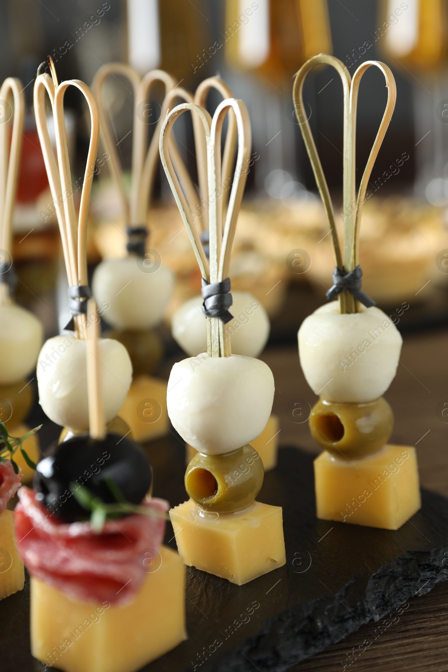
Question: What distance separates the stacked appetizer tower at (220, 390) from the camera in cm? Just the number.
Answer: 23.1

Question: How far from the white mozzarella ball at (220, 401) is the red prosciutto slice at (88, 550) in cm? Just the number.
Answer: 5.0

Question: am i right that the black olive at (92, 474) is further from camera than the white mozzarella ball at (220, 401)
True or false?
Answer: false

Question: The red prosciutto slice at (88, 550) or the bamboo skewer at (64, 175): which one is farther away from the camera?
Answer: bamboo skewer

Question: Tell me the distance between the black olive at (92, 474) and the point at (434, 557). Answer in cm. Just the number.
Answer: 9.4

